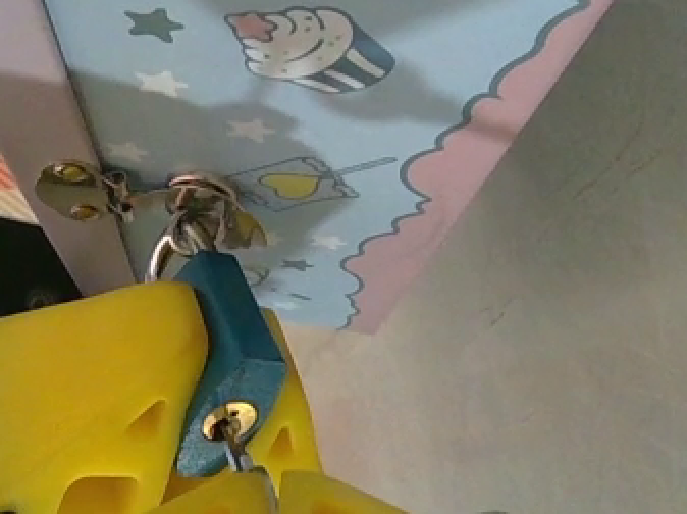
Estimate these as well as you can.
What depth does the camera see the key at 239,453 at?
From the lens, the key at 239,453 is about 0.116 m away.
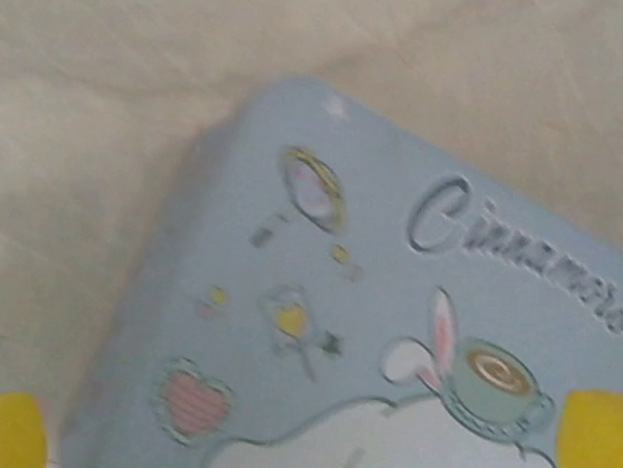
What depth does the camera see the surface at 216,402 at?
From the lens, the surface at 216,402 is about 0.136 m away.
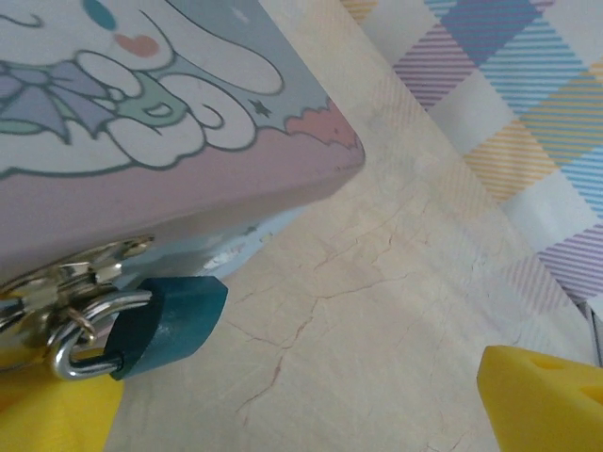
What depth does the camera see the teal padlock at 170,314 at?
From the lens, the teal padlock at 170,314 is about 0.082 m away.
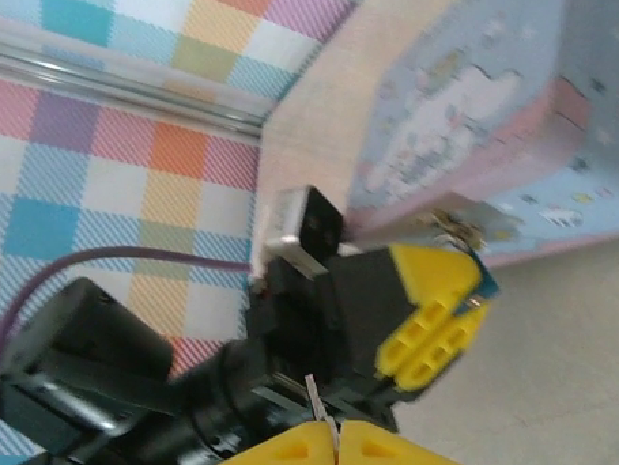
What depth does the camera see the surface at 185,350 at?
From the lens, the surface at 185,350 is about 0.822 m away.
